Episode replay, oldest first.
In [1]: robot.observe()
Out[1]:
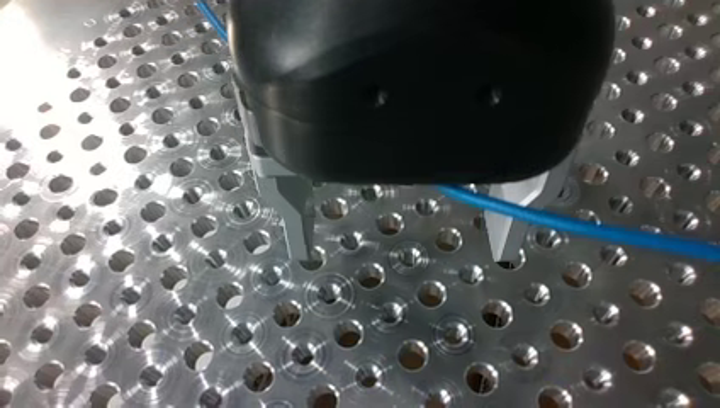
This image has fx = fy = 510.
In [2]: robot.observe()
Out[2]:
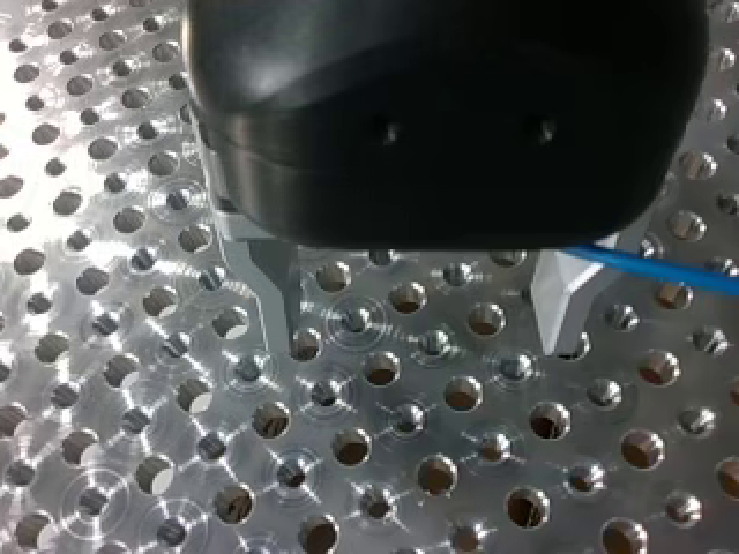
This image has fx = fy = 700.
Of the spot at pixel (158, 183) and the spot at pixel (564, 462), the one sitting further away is the spot at pixel (158, 183).
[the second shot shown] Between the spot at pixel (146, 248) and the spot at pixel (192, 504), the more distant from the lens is the spot at pixel (146, 248).
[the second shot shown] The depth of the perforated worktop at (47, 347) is 18 cm.
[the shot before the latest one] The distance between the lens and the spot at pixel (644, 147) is 18 cm.
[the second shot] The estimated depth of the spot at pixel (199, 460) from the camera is 16 cm.
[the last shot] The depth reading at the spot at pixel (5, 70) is 23 cm.
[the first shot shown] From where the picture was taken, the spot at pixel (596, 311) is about 16 cm away.
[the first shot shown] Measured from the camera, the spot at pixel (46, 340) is 16 cm away.
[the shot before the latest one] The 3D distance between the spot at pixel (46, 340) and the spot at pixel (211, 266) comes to 5 cm.
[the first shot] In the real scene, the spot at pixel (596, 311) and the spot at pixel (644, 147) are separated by 7 cm, point to point.
